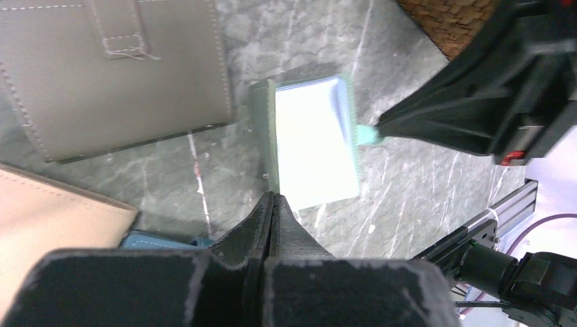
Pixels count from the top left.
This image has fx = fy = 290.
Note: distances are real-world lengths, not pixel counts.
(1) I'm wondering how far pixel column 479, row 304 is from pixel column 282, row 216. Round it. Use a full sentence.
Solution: The Euclidean distance from pixel column 282, row 216 to pixel column 479, row 304 measures 16 in.
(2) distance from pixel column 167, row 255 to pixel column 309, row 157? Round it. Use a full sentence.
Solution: The vector from pixel column 167, row 255 to pixel column 309, row 157 has a length of 8 in.
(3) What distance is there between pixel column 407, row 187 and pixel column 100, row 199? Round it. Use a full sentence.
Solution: The distance of pixel column 407, row 187 from pixel column 100, row 199 is about 12 in.
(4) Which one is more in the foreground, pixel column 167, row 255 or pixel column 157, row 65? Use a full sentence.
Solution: Of the two, pixel column 167, row 255 and pixel column 157, row 65, the one nearest the camera is pixel column 167, row 255.
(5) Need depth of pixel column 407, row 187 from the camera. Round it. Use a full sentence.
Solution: Pixel column 407, row 187 appears at a camera distance of 14 in.
